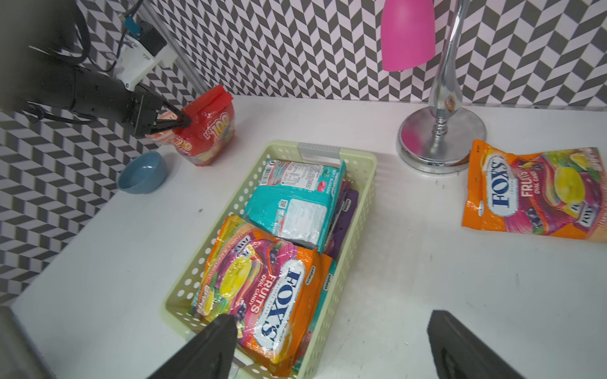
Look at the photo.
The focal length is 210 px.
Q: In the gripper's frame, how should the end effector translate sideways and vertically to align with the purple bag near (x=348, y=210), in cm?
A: The gripper should go 5 centimeters right and 9 centimeters down.
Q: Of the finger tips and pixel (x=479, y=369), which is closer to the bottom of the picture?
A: Pixel (x=479, y=369) is nearer the bottom of the picture than the finger tips.
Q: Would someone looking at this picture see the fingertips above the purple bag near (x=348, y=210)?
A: No.
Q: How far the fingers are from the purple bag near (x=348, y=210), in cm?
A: Looks like 28 centimeters.
